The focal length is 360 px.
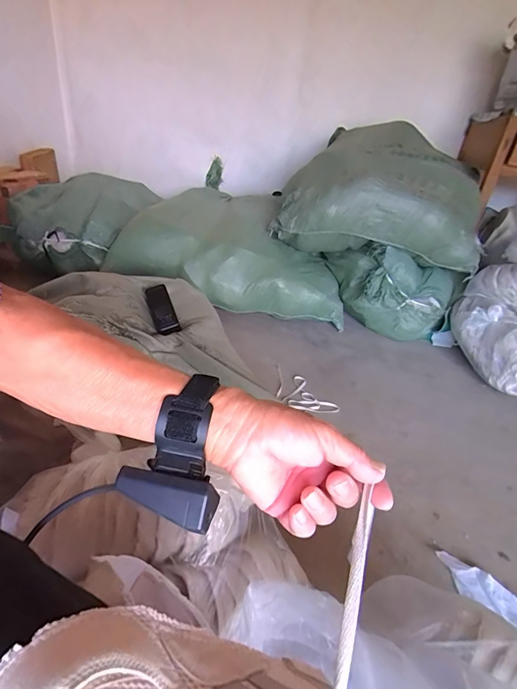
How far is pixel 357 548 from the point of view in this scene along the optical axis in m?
0.23

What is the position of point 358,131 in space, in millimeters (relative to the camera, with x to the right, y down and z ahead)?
(435, -924, 1580)

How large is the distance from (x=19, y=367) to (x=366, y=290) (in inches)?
46.00

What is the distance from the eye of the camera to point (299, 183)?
1.35 m

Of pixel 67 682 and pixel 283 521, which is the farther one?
pixel 283 521

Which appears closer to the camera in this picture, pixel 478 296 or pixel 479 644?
pixel 479 644

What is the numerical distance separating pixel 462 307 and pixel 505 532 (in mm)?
828

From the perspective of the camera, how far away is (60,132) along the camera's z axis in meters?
2.07

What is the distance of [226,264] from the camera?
4.244 feet

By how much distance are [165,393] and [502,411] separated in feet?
3.81

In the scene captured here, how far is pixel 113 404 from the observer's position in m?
0.25

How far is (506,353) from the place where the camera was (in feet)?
3.71

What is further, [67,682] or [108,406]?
[108,406]

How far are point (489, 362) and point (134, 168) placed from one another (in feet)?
6.78

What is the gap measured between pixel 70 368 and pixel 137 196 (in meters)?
1.71

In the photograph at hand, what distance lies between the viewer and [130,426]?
0.26 meters

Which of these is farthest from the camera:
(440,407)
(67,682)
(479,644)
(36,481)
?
(440,407)

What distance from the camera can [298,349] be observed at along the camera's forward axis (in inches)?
51.37

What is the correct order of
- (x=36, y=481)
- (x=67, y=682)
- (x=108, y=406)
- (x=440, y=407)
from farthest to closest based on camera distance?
(x=440, y=407), (x=36, y=481), (x=108, y=406), (x=67, y=682)

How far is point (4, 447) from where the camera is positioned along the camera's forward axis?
28.24 inches

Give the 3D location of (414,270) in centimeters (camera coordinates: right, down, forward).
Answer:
(58.1, -27.6, 135.3)

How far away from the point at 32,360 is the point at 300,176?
1.32 metres

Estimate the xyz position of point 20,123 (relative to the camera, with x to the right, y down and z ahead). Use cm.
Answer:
(-132.4, -122.6, 202.2)
